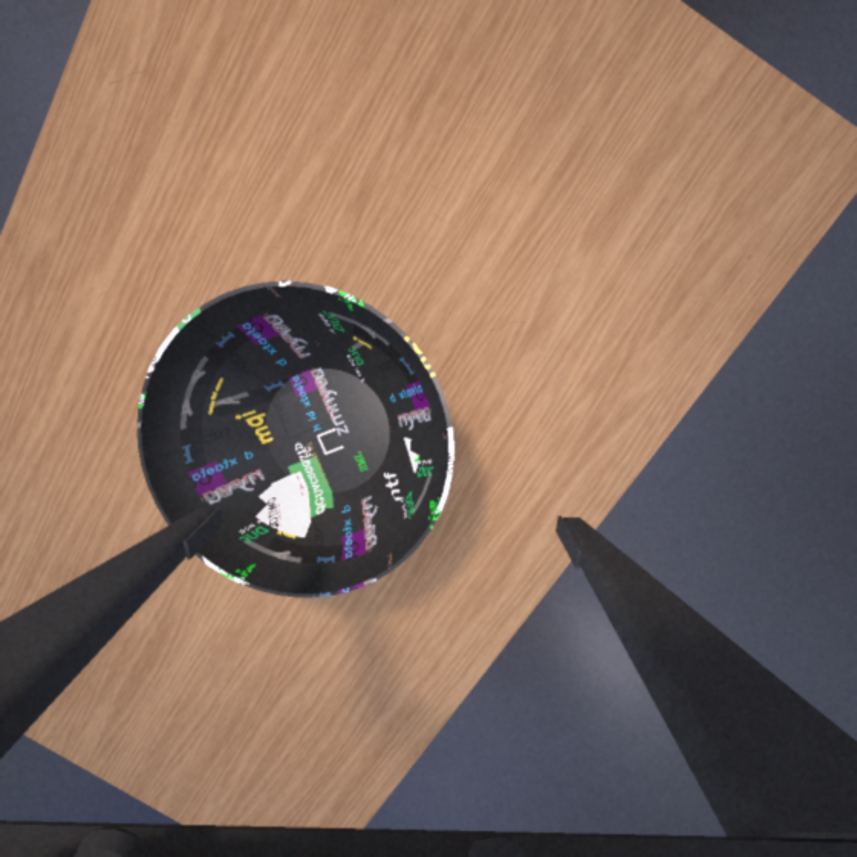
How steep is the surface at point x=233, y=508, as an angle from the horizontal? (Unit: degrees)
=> 54
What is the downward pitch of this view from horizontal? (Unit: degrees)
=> 81
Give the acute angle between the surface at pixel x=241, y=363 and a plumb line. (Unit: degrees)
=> 40
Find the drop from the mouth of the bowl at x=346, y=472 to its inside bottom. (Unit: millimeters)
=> 39
